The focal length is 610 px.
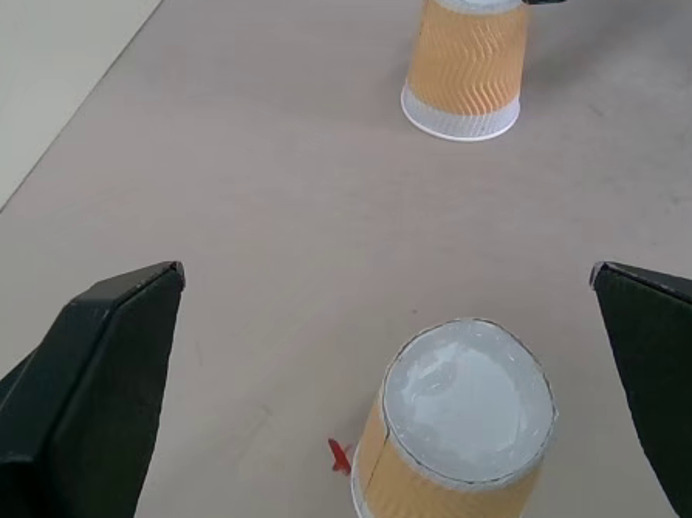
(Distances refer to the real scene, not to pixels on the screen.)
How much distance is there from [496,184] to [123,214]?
207mm

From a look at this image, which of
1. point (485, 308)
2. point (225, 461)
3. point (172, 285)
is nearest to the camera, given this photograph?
point (172, 285)

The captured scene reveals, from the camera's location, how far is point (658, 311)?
0.277 ft

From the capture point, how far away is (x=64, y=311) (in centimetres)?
7.7

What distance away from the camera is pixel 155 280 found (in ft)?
0.294

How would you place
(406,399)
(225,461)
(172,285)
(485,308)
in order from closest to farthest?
(172,285)
(406,399)
(225,461)
(485,308)

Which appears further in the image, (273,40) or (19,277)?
(273,40)

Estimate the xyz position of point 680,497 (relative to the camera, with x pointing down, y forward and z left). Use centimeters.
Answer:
(3.1, 8.0, -4.3)

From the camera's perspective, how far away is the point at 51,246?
0.323 metres

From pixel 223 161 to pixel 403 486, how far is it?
0.748 feet

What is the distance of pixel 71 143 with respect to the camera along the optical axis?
37.0cm

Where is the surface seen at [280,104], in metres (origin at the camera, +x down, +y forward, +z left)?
(-0.098, 0.385, 0.041)

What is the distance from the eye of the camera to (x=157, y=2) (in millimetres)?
460

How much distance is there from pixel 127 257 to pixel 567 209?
9.22 inches

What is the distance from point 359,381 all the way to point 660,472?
0.639 feet

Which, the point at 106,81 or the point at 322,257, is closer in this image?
the point at 322,257

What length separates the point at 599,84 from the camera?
1.285 ft

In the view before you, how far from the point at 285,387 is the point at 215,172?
0.141 m

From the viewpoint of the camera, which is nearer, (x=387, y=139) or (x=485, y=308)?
(x=485, y=308)

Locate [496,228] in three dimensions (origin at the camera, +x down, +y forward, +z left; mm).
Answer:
(-16, 324, -78)

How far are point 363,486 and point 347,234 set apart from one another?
0.136 metres

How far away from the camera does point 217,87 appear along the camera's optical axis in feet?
1.303

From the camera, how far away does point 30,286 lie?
30.8 cm
